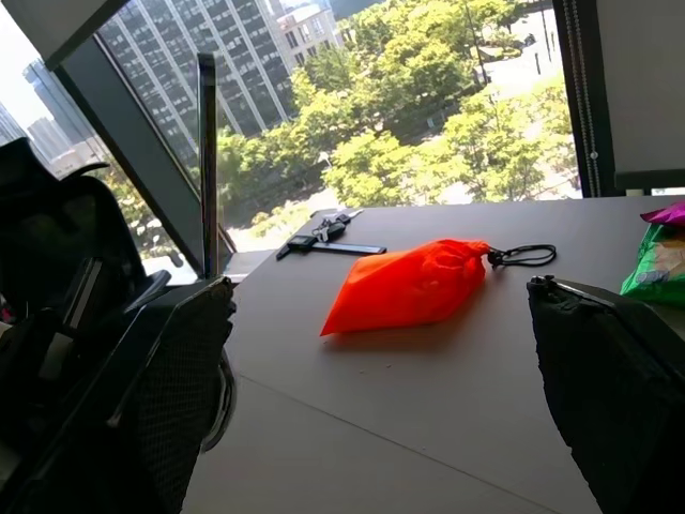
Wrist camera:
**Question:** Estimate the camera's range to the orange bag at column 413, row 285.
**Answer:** 461mm

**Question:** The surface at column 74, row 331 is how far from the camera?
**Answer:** 190mm

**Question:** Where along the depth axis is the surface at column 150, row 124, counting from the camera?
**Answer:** 1582mm

